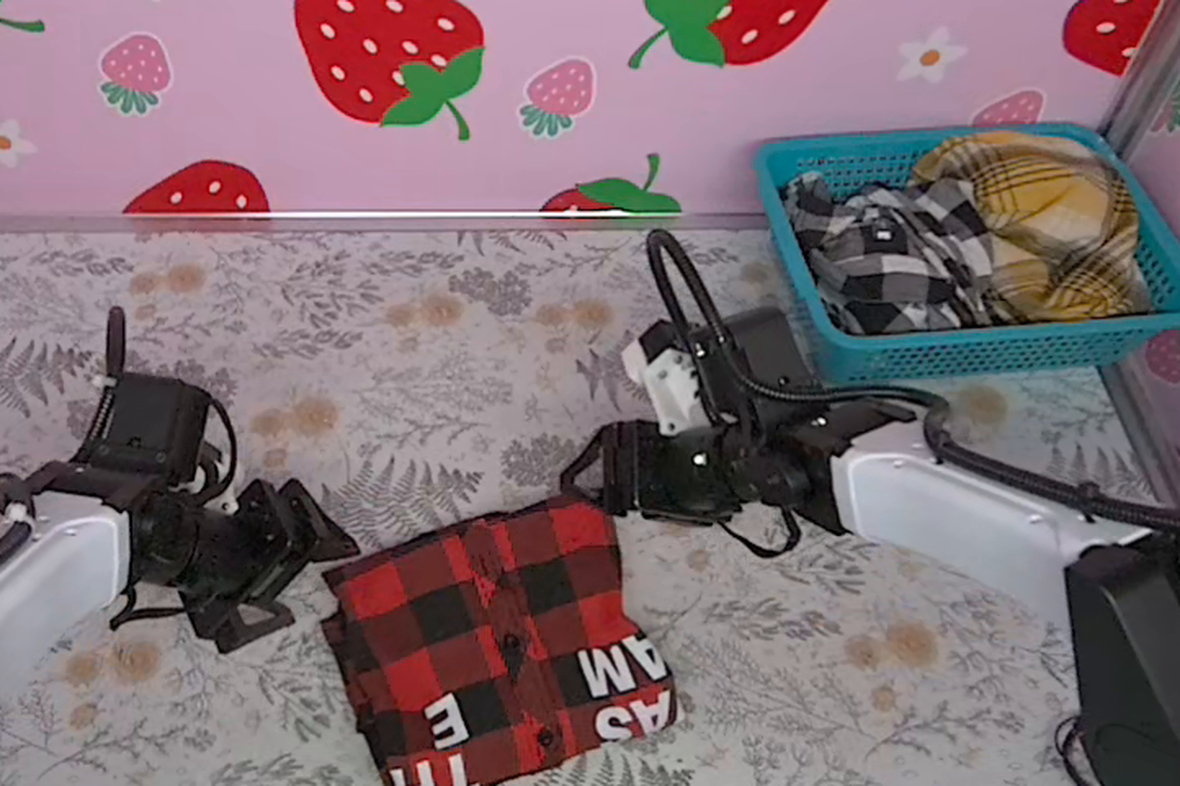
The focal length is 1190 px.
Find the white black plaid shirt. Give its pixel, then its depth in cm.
(924, 234), 110.1 cm
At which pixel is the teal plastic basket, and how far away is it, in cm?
(1038, 244), 110.0 cm
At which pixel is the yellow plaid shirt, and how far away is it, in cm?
(1063, 224), 108.6 cm
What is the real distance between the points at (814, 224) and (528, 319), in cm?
28.1
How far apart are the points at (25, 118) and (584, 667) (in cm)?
75.2
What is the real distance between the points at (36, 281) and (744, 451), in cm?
73.5
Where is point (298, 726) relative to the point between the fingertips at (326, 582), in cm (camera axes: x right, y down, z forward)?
-2.2, 11.1, 0.8
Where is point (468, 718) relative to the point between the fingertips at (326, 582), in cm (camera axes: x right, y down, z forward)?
10.6, 8.7, -4.8
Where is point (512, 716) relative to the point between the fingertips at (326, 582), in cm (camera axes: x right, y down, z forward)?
13.7, 8.6, -4.8
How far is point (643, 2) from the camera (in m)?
1.084
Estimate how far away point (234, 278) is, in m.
1.197
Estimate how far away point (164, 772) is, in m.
0.882
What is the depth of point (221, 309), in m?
1.160
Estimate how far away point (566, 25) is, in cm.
110.1
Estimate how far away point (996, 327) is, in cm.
107.6
